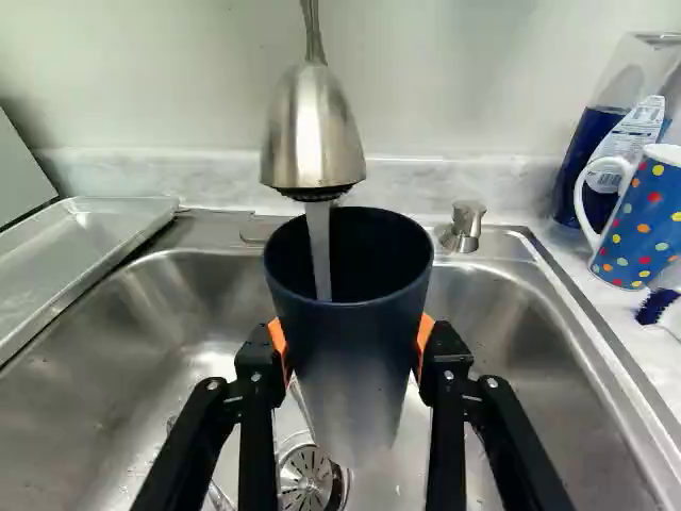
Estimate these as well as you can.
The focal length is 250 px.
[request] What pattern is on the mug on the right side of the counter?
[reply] It has multicoloured polka dots on a blue background.
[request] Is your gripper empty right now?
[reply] No, it's holding a cup.
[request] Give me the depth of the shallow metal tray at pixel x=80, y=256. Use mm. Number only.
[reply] 353
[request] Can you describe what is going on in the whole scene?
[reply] You are holding a dark blue cup in your gripper under a running faucet, above a stainless steel sink. A metal tray sits on the left, and a polka-dot mug and a bottle of blue liquid stand on the counter to the right.
